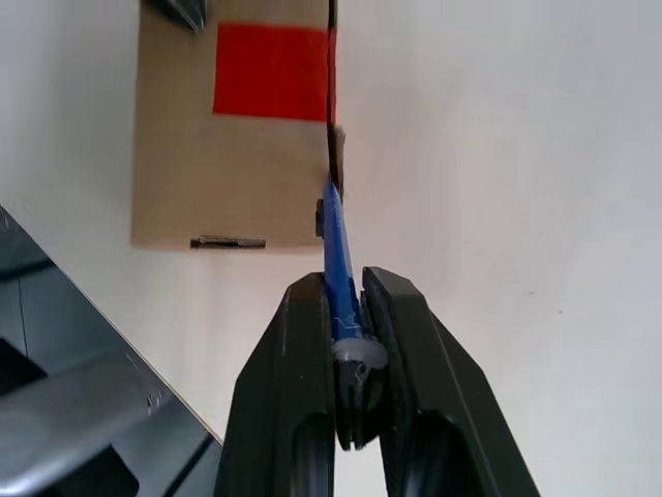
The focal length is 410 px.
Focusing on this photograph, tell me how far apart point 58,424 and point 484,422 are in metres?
0.43

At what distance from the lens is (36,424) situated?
1.164 ft

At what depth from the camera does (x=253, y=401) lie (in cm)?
6.0

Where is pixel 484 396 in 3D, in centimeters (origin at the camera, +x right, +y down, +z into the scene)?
(2.4, 2.2, 6.1)

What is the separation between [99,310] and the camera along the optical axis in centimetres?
24.5

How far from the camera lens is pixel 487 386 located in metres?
0.06

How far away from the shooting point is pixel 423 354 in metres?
0.07

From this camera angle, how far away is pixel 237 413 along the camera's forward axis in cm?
5.9

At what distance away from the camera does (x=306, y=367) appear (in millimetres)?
62

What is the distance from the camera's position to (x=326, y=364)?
0.06m

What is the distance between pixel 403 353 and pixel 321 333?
0.54 inches

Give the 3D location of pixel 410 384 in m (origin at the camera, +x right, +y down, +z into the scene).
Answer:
(0.013, 0.020, 0.060)

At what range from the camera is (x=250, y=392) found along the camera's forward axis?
0.201 feet

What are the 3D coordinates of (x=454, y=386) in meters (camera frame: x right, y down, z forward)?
(0.019, 0.021, 0.061)
